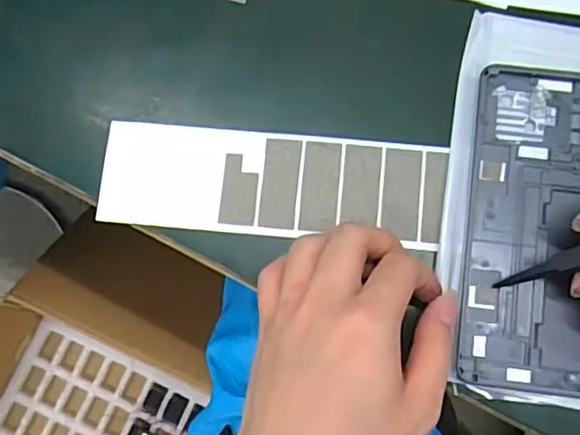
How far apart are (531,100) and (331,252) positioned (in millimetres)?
145

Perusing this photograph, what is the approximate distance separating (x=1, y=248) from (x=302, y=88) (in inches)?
34.46

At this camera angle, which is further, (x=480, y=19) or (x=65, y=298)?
(x=65, y=298)

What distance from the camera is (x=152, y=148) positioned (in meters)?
0.34

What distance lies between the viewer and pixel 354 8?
34.8 cm

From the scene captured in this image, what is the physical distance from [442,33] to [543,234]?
0.406ft

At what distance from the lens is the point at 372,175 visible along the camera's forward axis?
12.94 inches

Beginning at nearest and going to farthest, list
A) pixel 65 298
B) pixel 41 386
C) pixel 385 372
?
pixel 385 372
pixel 65 298
pixel 41 386

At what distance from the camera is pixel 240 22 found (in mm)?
353

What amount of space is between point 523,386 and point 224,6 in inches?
10.42

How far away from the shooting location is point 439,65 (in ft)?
1.11

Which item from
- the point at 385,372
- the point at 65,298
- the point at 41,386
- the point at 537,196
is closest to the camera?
the point at 385,372

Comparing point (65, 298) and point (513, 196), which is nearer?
point (513, 196)

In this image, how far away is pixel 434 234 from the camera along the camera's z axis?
0.32 metres

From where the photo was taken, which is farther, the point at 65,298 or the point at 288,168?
the point at 65,298

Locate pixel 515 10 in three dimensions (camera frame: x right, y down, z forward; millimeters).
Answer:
(128, -118, 346)

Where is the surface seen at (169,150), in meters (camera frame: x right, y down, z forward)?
(-0.067, -0.038, 0.340)

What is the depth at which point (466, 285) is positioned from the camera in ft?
1.02

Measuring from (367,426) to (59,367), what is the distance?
0.76 metres

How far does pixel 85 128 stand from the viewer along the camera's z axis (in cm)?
34.2

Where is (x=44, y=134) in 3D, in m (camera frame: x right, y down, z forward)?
(-0.139, -0.047, 0.343)

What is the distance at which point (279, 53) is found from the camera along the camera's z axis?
0.35 metres

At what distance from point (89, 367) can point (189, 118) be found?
65.9cm
